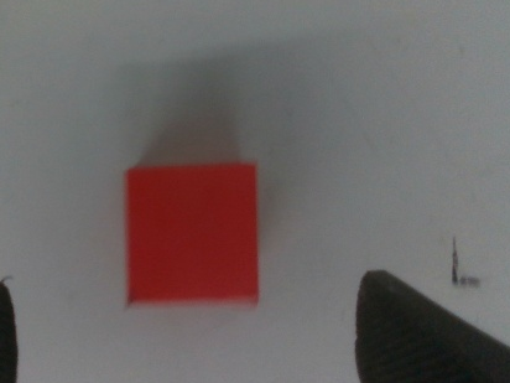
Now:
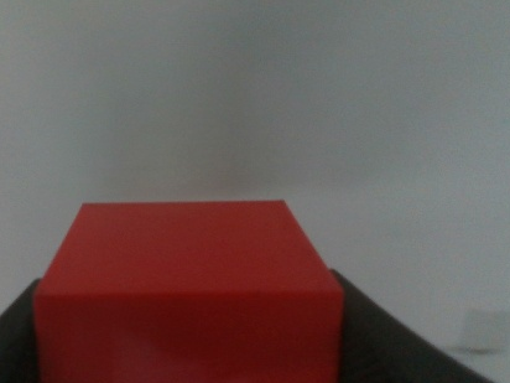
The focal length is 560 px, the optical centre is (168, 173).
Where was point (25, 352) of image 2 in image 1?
on the gripper
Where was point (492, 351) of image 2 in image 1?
out of view
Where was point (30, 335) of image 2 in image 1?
on the gripper
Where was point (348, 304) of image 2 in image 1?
on the gripper
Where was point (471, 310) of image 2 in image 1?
out of view
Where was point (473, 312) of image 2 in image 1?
out of view
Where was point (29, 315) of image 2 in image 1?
on the gripper
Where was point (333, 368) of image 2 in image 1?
on the gripper
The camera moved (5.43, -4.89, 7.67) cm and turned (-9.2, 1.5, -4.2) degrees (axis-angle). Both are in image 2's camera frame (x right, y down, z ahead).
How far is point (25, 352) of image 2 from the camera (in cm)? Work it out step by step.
Match in image 1: it moves with the camera, so can't triangulate
Depth ~ 9.1 cm
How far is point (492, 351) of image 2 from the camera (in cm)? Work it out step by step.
Match in image 1: out of view, so can't triangulate
Depth ~ 19.1 cm
